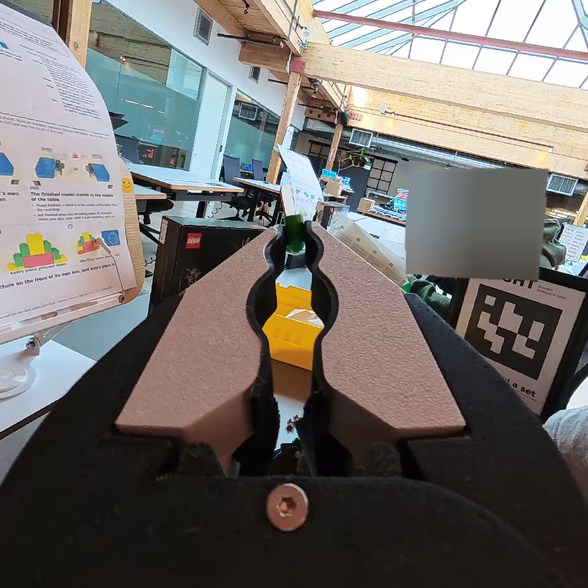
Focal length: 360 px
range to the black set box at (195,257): 0.569m.
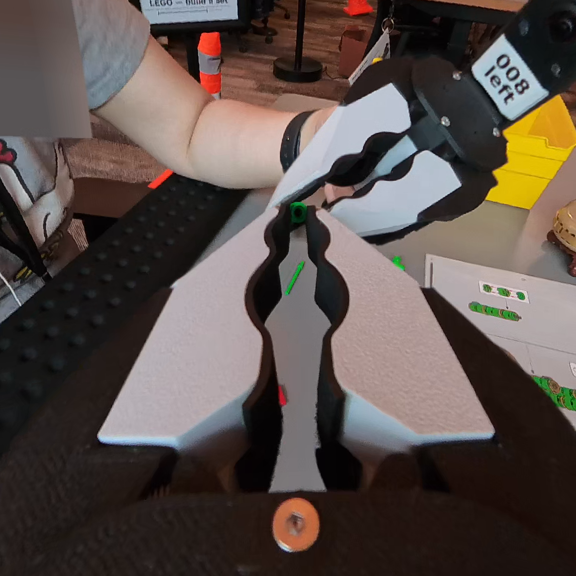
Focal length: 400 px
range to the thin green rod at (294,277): 0.401m.
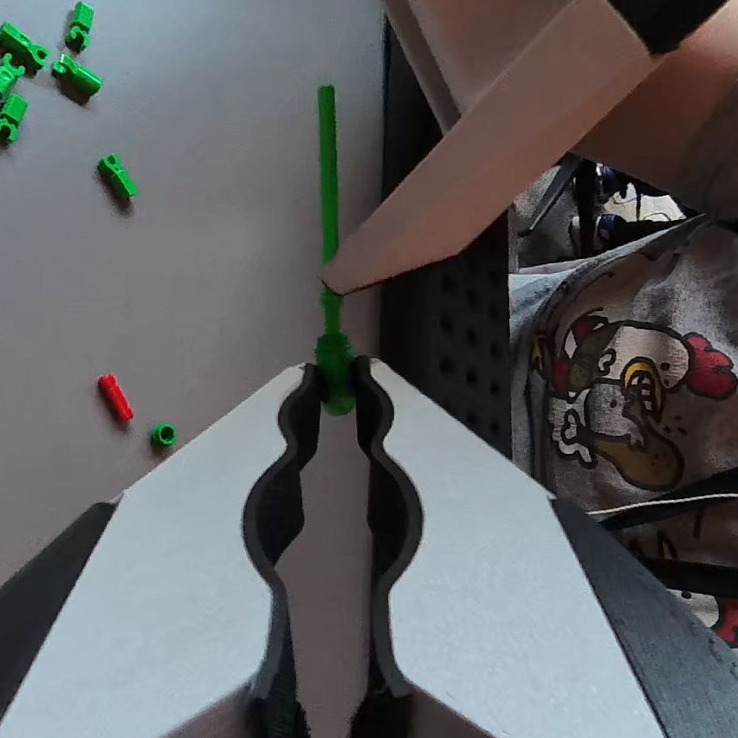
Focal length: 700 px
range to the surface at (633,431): 0.370m.
